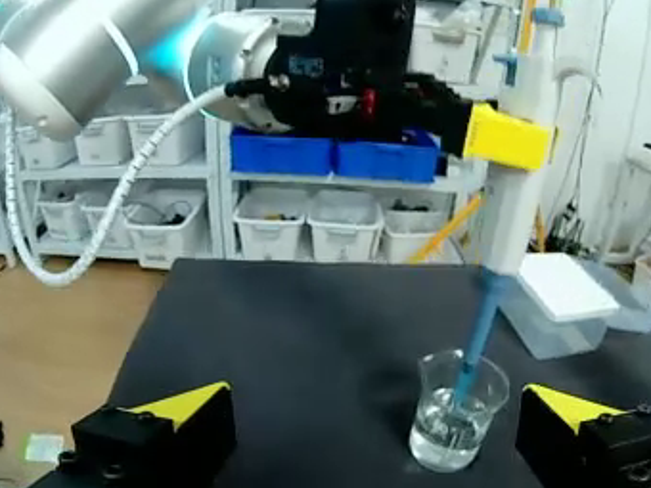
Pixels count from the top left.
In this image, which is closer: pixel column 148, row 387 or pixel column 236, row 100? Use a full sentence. Between pixel column 148, row 387 and pixel column 236, row 100, the one closer to the camera is pixel column 236, row 100.
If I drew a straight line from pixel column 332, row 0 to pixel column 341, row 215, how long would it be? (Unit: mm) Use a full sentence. Pixel column 341, row 215 lies at a distance from pixel column 332, row 0 of about 1846 mm.
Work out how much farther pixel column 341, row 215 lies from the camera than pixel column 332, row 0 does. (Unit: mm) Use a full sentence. The front-to-back separation from pixel column 332, row 0 back to pixel column 341, row 215 is 1844 mm.
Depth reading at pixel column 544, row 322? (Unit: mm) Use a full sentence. Relative to the camera, pixel column 544, row 322 sits at a depth of 380 mm.
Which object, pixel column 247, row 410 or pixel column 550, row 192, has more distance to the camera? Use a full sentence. Seen from the camera, of pixel column 247, row 410 and pixel column 550, row 192 the further one is pixel column 550, row 192.
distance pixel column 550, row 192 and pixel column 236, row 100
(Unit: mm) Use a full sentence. The distance of pixel column 550, row 192 from pixel column 236, row 100 is about 2461 mm.
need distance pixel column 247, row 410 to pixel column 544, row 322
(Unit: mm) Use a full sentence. The 3D distance between pixel column 247, row 410 and pixel column 544, row 322 comes to 313 mm.
